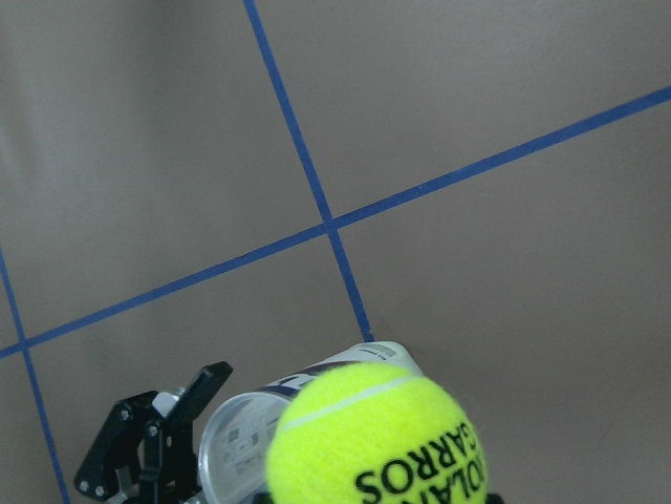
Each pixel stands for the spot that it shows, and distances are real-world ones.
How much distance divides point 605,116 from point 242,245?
33.2cm

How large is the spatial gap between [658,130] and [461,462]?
35.0 cm

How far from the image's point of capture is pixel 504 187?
0.399 metres

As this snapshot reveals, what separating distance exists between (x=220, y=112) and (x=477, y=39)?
24.8cm

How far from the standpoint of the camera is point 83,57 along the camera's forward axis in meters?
0.532

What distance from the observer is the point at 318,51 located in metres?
0.448

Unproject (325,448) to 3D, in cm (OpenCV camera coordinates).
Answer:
(-0.3, 5.2, 12.6)

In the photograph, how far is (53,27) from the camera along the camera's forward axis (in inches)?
21.45

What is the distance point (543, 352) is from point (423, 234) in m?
0.136

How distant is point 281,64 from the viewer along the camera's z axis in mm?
459

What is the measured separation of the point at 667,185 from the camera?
14.33 inches

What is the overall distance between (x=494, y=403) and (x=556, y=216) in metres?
0.161

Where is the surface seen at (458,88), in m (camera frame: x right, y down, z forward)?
(0.104, -0.137, 0.409)

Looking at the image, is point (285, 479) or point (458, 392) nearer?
point (285, 479)

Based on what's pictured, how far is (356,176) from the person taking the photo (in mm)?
437

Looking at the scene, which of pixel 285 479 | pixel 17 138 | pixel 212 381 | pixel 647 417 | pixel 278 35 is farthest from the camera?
pixel 17 138

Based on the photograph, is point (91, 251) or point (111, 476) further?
point (91, 251)

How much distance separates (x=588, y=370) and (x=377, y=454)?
0.323 m

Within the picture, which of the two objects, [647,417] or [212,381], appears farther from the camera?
[647,417]

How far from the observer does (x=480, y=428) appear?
1.331ft

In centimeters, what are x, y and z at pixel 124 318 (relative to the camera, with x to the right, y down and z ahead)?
(-22.7, 7.3, 51.8)

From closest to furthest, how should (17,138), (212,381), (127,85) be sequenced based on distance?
(212,381) → (127,85) → (17,138)

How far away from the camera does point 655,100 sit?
1.203 ft
